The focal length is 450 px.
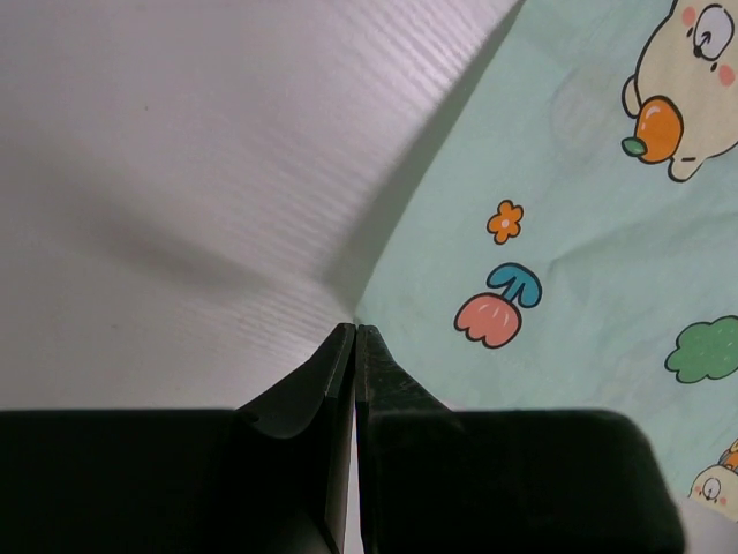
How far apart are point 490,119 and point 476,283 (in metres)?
0.06

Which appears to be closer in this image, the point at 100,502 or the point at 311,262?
the point at 100,502

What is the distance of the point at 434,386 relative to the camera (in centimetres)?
19.6

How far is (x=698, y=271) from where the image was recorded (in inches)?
8.11

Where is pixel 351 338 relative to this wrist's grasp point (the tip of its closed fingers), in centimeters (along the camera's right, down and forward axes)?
(0.0, -0.1, -2.2)

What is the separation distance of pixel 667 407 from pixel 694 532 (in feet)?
0.55

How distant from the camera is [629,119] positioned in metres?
0.17

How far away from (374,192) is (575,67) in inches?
3.23

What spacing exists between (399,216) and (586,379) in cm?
12.7

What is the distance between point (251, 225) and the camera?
14.8 centimetres

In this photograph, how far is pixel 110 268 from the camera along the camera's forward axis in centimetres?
14.1

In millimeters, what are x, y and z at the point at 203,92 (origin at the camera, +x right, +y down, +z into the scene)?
(-48, -55, 128)

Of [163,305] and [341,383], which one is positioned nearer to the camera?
[341,383]

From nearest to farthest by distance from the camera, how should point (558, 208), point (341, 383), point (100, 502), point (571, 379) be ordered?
point (100, 502)
point (341, 383)
point (558, 208)
point (571, 379)

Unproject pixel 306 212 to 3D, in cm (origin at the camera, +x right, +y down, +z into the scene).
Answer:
(-2.2, -2.4, 15.1)

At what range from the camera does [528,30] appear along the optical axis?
0.478 feet

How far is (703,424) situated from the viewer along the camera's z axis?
0.26 meters

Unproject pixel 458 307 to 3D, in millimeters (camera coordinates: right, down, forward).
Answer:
(35, 10, 183)

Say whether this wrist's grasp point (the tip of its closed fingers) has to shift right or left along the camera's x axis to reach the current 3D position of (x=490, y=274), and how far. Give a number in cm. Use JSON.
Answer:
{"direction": "right", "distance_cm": 5.3}

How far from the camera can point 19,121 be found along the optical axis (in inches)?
4.68

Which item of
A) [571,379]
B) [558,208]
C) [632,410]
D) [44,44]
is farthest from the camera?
[632,410]

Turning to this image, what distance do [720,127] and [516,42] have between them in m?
0.10

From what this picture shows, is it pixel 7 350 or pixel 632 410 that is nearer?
pixel 7 350

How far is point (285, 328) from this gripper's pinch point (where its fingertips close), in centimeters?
3.2

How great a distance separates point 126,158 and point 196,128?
0.02 meters

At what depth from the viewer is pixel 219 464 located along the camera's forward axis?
3.2 centimetres

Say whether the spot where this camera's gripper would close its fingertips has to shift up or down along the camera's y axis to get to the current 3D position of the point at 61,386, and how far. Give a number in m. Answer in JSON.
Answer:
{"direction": "down", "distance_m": 0.019}
